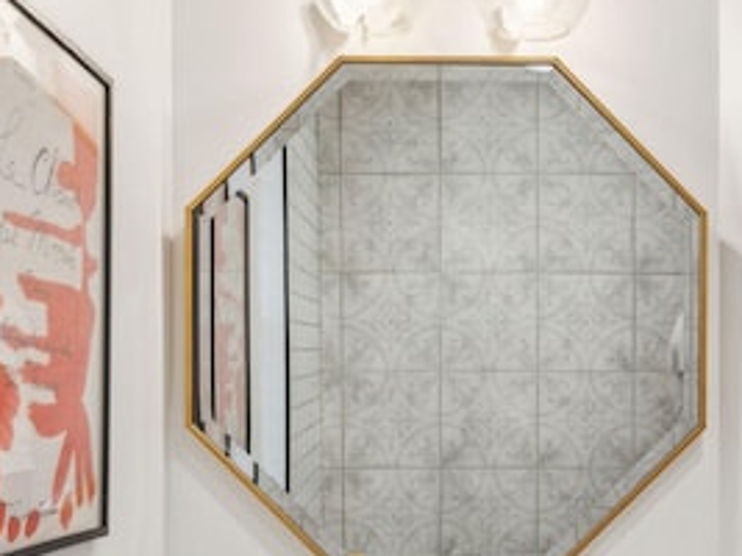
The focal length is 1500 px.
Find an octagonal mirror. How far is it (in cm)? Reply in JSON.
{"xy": [448, 315], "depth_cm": 162.2}
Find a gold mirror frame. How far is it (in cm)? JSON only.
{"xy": [273, 346], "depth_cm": 161.8}
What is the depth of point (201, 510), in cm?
163.2
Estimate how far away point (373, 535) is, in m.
1.627
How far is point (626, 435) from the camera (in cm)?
162.4
